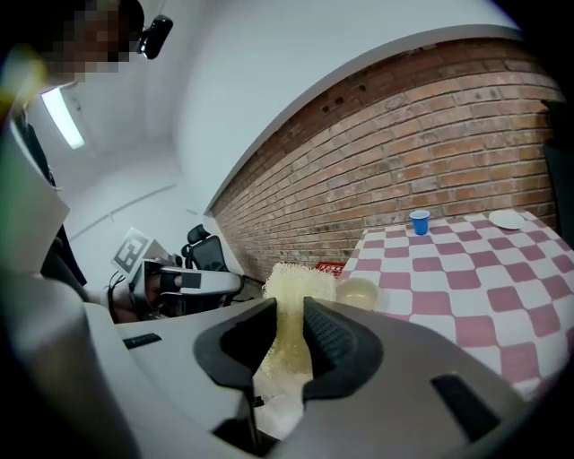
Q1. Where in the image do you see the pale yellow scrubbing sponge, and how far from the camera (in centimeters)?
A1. 289,285, 12.2 cm

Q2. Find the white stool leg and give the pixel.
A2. no white stool leg in view

